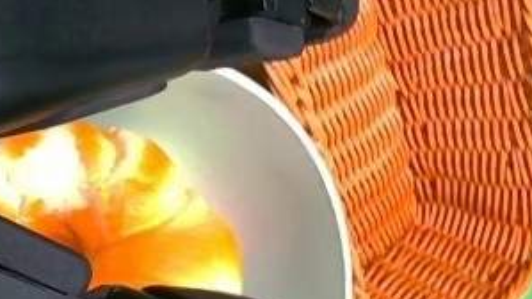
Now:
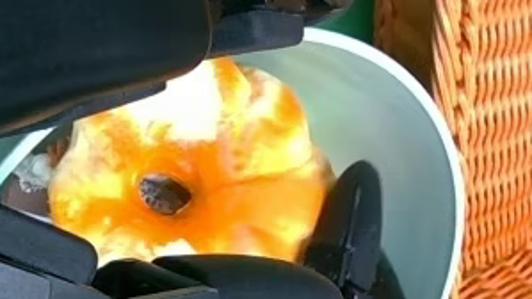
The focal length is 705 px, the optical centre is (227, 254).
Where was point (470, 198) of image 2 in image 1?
[348, 192]
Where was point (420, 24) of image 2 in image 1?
hidden
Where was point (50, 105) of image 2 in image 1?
on the gripper
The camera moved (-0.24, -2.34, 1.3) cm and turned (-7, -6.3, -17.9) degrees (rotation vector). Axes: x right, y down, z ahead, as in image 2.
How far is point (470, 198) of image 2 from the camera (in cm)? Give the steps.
Same point in image 1: (348, 192)
Lens distortion: small
Corrected for the turn = (348, 192) rotated by (7, 6.3, 17.9) degrees = (459, 157)
Shift in y = 157 − 198 = -41 px
Pixels from centre = 157 − 254 = -97 px
Depth = (focal length × move down − pixels from centre × move ahead) / shift = (705 × (-2.34) − (-97) × 1.3) / (-41) = (-1649.7 − (-126.1)) / (-41) = -1523.6 / (-41) = 37.2 cm
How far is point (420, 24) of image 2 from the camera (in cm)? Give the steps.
Same point in image 1: hidden, so can't triangulate
Depth ≈ 26.7 cm
